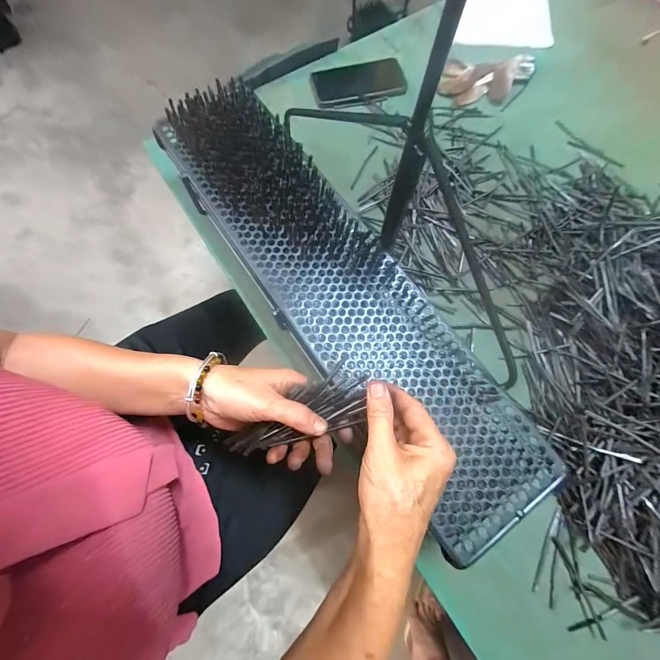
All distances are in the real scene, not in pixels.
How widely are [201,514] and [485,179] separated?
62.2 cm

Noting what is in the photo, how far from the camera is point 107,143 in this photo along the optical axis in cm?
125.5

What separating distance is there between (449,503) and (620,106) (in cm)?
76.8

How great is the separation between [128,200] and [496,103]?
4.215 ft

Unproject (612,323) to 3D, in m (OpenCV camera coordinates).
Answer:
(0.363, -0.009, 0.389)

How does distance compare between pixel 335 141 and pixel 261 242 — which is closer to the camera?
pixel 261 242

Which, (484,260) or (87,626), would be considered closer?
(87,626)

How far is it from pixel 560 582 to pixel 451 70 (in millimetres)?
781

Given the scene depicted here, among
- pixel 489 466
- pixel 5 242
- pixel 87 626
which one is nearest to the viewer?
pixel 87 626

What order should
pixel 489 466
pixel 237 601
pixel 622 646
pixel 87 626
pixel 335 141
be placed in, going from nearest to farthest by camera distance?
pixel 87 626 → pixel 489 466 → pixel 622 646 → pixel 335 141 → pixel 237 601

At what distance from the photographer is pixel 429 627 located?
30.50 inches

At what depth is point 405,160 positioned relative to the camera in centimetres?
24.4

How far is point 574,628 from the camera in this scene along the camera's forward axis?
33.0 cm

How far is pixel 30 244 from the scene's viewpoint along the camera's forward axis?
3.891 feet

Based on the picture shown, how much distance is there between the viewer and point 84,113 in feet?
4.416

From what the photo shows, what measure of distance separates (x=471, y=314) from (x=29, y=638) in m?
0.480

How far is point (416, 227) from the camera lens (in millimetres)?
446

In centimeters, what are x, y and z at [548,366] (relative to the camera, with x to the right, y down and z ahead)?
(29.5, 5.0, 40.9)

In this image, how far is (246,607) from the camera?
0.858 m

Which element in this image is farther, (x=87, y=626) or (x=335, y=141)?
(x=335, y=141)

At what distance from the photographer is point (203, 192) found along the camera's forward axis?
376 millimetres

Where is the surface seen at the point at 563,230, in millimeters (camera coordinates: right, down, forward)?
(358, -153, 465)

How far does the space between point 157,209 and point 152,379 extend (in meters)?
1.135
